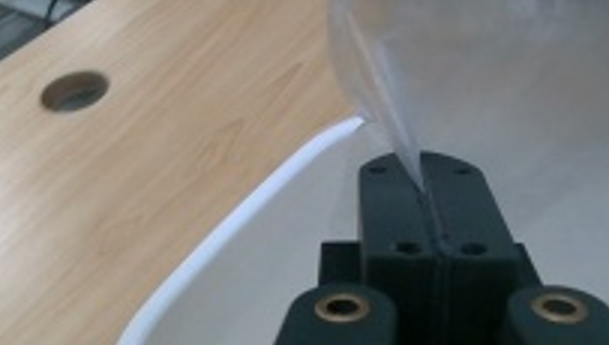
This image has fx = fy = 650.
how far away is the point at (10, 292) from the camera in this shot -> About 14 in from the camera.
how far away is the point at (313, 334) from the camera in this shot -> About 3 in from the camera.
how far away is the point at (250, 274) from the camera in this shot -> About 7 in from the camera.
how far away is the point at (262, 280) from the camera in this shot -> About 7 in from the camera.
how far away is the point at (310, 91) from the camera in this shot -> About 18 in from the camera.
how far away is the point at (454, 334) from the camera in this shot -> About 3 in from the camera.
